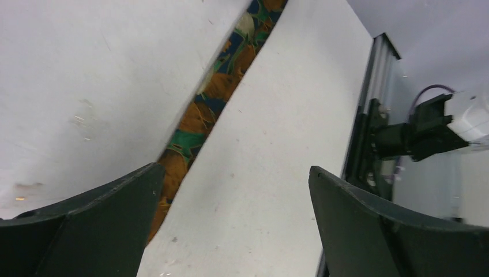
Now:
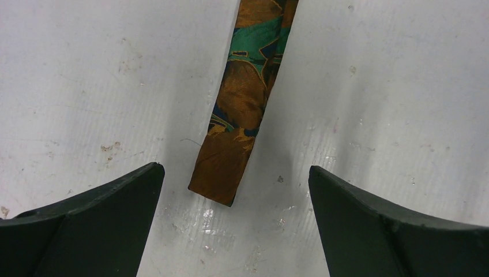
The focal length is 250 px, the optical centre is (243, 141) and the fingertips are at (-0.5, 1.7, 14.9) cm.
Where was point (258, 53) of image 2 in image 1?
[188, 150]
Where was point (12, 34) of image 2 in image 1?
out of view
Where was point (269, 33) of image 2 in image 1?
[197, 140]
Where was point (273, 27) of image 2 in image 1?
[199, 137]
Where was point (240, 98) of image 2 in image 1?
[169, 176]
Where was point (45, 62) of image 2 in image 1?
out of view
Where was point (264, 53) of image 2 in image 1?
[192, 151]
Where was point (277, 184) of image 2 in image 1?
[171, 243]
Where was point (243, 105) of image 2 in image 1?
[169, 181]
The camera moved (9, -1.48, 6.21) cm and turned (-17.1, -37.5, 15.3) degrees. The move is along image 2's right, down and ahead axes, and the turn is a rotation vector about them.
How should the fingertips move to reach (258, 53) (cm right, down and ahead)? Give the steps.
Same point in image 1: (188, 150)
Lens distortion: small
Without the rotation = (188, 150) rotated by (17.1, 37.5, -15.3) degrees = (354, 61)
Disparity in x = 354 − 258 = 96 px
Pixels from centre = 354 − 243 = 111 px
Depth = (focal length × move right − pixels from centre × move ahead) / disparity = (250 × 9 − 111 × 6.21) / 96 = (2250 − 689.31) / 96 = 1560.69 / 96 = 16.3 cm
Right of the camera = (x − centre x) × depth / focal length = (258 − 243) × 16.3 / 250 = 1.0 cm
Down from the camera = (y − centre y) × depth / focal length = (53 − 141) × 16.3 / 250 = -5.7 cm
Offset = (right, down, depth) − fingertips = (1.0, -5.7, 16.3) − (-0.5, 1.7, 14.9) = (1.5, -7.4, 1.4) cm
Would the fingertips close on that exact spot? no
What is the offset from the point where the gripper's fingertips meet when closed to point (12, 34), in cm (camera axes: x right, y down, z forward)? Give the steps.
Same point in image 1: out of view, so can't triangulate
Depth by eye ≈ 18.3 cm
Right of the camera ≈ -17.1 cm
Down from the camera ≈ -7.9 cm
Offset = (right, down, depth) − fingertips = (-17.1, -7.9, 18.3) − (-0.5, 1.7, 14.9) = (-16.6, -9.6, 3.4) cm
Would the fingertips close on that exact spot? no
